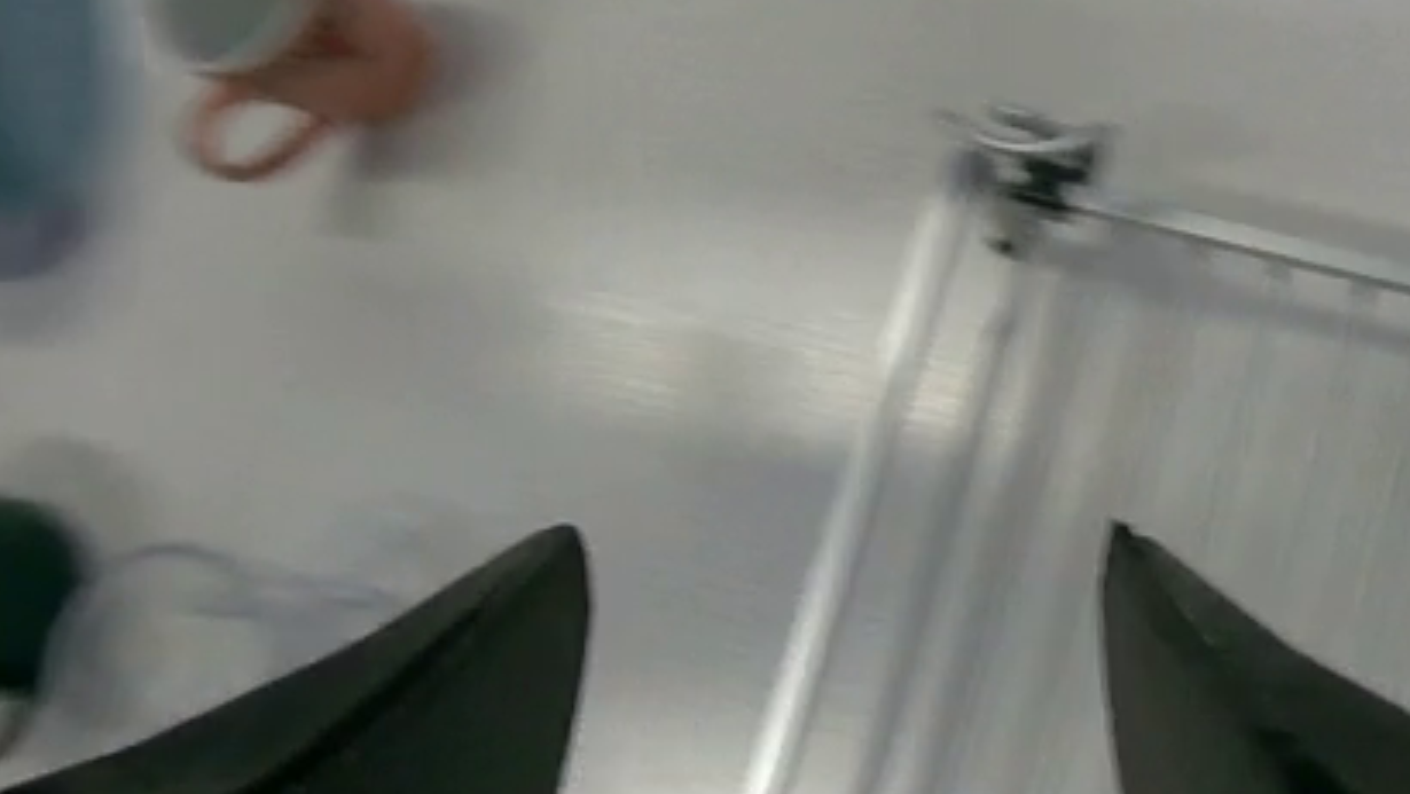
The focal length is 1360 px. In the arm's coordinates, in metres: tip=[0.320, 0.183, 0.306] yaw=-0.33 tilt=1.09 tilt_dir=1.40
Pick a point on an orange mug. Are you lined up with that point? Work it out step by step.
Orange mug: at (283, 32)
Where the gripper would land if lowered vertically: (1145, 623)
Offset right in the picture ≈ -0.267 m
Offset up in the picture ≈ 0.192 m
Picture right, in the arm's axes = (cos(yaw), sin(yaw)) = (cos(-0.33), sin(-0.33)) = (0.946, -0.324)
Picture up, in the arm's axes = (-sin(yaw), cos(yaw)) = (0.324, 0.946)
Move = offset right × picture right + offset up × picture up = -0.267 × (0.946, -0.324) + 0.192 × (0.324, 0.946) = (-0.190, 0.268) m
Goal = tip + move = (0.320, 0.183) + (-0.190, 0.268) = (0.130, 0.451) m
Length of the move = √((-0.190)² + 0.268²) = 0.329 m
Lined up (within 0.02 m)? 0.329 ≥ 0.02, so no
